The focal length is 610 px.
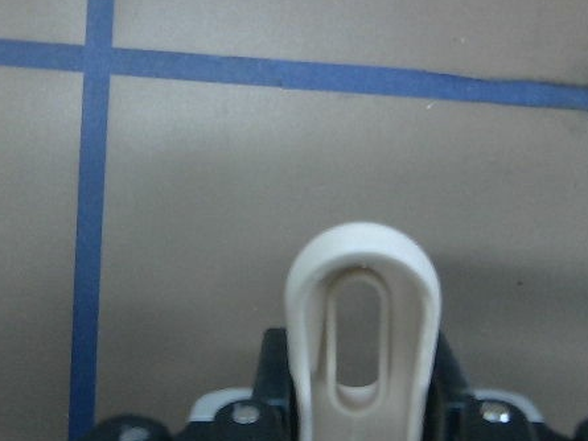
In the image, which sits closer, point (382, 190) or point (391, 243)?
point (391, 243)

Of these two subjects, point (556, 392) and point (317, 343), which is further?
point (556, 392)

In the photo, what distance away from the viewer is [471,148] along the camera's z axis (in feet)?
0.743

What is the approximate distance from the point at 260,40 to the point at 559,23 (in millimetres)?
110

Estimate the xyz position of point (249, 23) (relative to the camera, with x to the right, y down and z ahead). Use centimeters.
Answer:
(-1.7, -7.3, 22.8)

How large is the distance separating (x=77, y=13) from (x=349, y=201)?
12.4 centimetres

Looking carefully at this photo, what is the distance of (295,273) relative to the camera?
5.21 inches

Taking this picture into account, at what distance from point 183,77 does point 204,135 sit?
0.023 m

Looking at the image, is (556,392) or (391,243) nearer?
(391,243)

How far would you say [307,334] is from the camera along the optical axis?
13.6 cm

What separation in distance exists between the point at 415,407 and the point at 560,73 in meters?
0.148

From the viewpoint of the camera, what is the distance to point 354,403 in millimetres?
155

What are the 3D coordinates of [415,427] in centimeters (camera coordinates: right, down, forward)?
(2.7, 4.7, 13.7)

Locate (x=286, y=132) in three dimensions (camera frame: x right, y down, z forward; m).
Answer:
(-0.003, -0.033, 0.229)

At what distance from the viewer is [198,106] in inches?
9.07

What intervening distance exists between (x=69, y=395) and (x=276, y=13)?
6.54 inches

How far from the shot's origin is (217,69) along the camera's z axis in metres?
0.229

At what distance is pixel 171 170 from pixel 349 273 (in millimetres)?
111

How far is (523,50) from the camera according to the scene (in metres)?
0.224

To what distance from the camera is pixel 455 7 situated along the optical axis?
0.224 metres

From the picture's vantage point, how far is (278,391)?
0.123m
